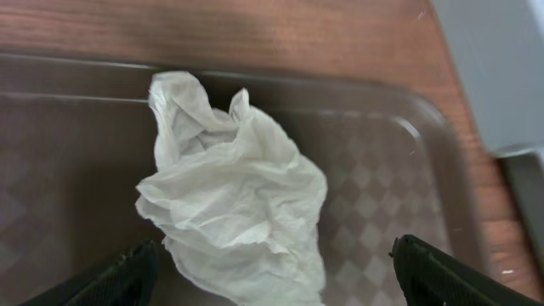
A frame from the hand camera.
The brown serving tray at 383,195: nearer than 0.04 m to the end effector's fingertips? Answer in JSON.
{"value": false}
